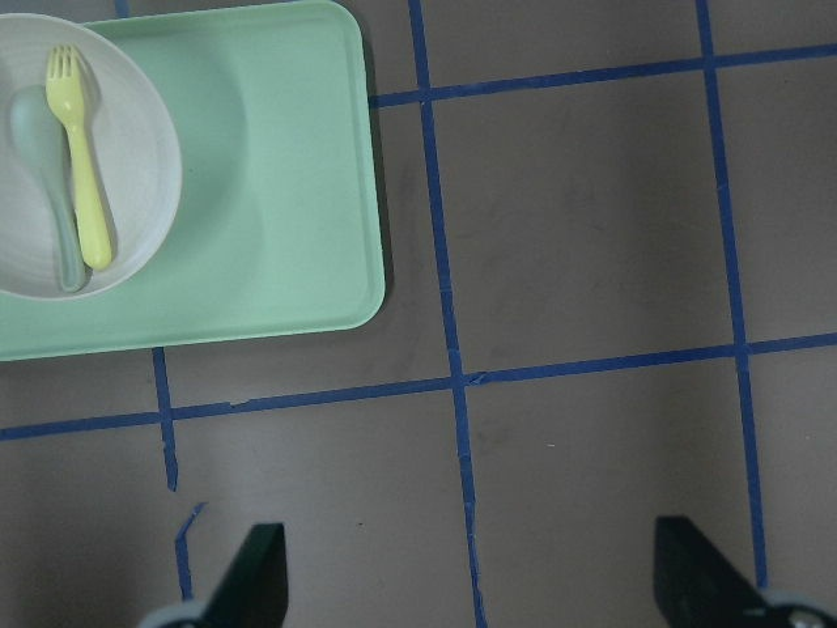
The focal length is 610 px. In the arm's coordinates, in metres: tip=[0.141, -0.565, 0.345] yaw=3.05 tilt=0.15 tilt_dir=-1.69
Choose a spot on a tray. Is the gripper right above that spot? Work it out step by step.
Tray: at (271, 249)
Going straight down, the gripper lands at: (438, 404)
Error right in the image ~ -0.136 m
Error up in the image ~ 0.132 m
Image right, in the arm's axes = (cos(yaw), sin(yaw)) = (cos(3.05), sin(3.05)) = (-0.996, 0.091)
Image up, in the arm's axes = (-sin(yaw), cos(yaw)) = (-0.091, -0.996)
Move = error right * image right + error up * image up = -0.136 * (-0.996, 0.091) + 0.132 * (-0.091, -0.996) = (0.123, -0.144) m
Target = tip + move = (0.141, -0.565) + (0.123, -0.144) = (0.264, -0.709) m
Distance to move = sqrt(0.123**2 + (-0.144)**2) = 0.189 m
Lined up (within 0.02 m)? 0.189 >= 0.02, so no
